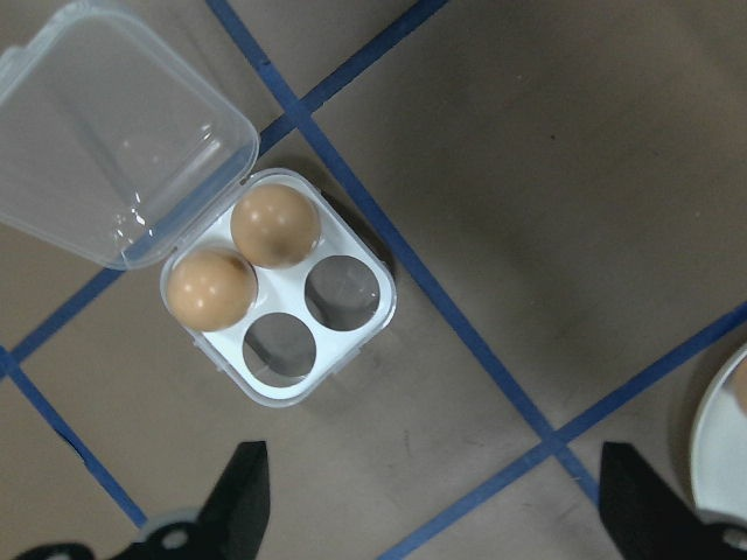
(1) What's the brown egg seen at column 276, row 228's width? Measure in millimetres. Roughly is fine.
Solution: 42 mm
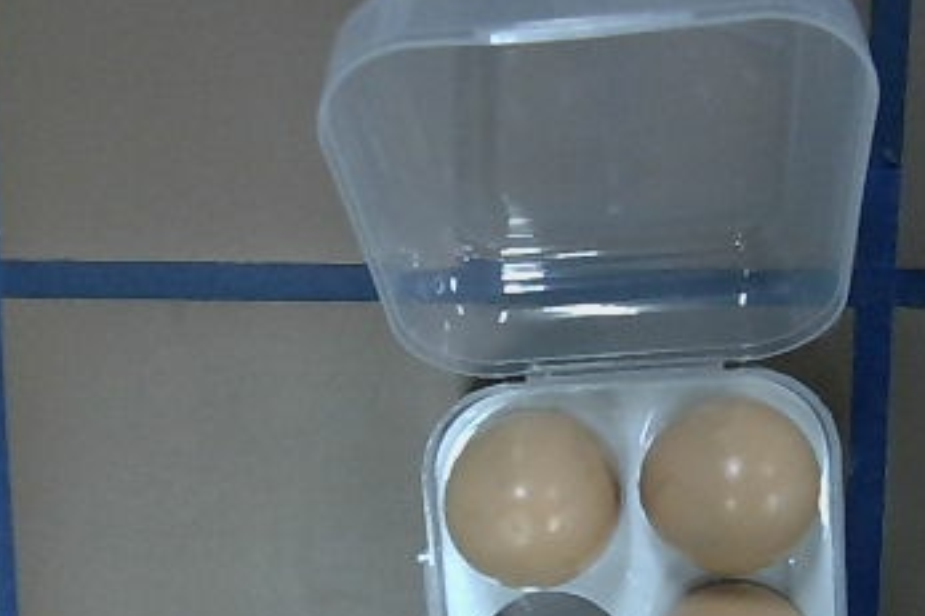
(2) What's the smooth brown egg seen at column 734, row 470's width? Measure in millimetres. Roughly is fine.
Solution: 39 mm
